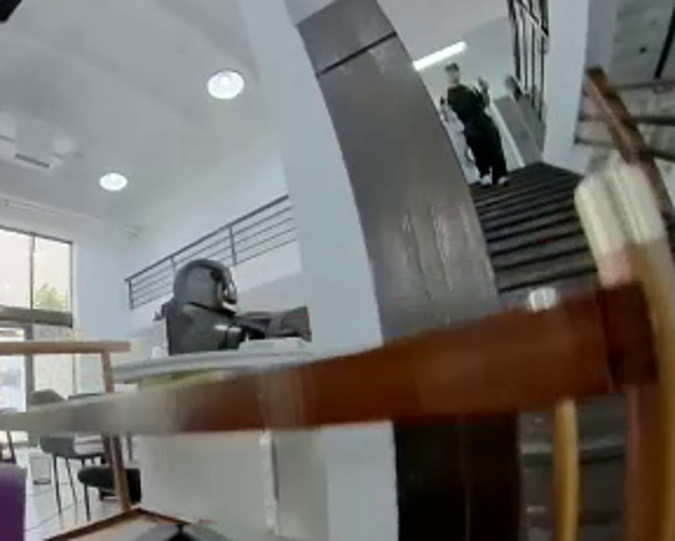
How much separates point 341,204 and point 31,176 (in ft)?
17.936

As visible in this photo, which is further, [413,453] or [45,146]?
[45,146]

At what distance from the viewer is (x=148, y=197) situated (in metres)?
5.288

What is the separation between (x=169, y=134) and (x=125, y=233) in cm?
212.5

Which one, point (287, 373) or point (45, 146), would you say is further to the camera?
point (45, 146)

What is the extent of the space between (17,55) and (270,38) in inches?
171.92

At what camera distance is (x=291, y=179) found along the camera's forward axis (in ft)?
1.853

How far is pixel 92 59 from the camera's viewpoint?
3308 millimetres

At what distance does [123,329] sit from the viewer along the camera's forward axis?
4889 mm

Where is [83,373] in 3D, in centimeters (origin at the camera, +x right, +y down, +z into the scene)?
(-352.7, 138.3, 396.6)

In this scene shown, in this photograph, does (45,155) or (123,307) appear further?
(123,307)

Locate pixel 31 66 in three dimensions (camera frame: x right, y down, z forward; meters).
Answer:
(-3.131, -2.630, 2.930)

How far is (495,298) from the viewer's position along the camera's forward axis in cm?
41.0

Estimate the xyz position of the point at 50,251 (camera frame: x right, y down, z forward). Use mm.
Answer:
(-4231, -511, 4255)

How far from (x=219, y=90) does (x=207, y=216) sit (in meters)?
1.810

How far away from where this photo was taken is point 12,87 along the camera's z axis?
293.2cm

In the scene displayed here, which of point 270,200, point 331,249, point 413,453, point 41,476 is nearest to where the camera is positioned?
point 413,453

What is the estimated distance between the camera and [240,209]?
488.4 cm

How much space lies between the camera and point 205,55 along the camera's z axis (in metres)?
3.994

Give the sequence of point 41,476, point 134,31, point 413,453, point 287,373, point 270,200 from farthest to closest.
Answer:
point 270,200 → point 134,31 → point 41,476 → point 413,453 → point 287,373

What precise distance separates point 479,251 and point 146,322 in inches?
215.25

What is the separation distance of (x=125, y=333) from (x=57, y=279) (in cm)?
141.4

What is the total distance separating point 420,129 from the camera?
19.48 inches
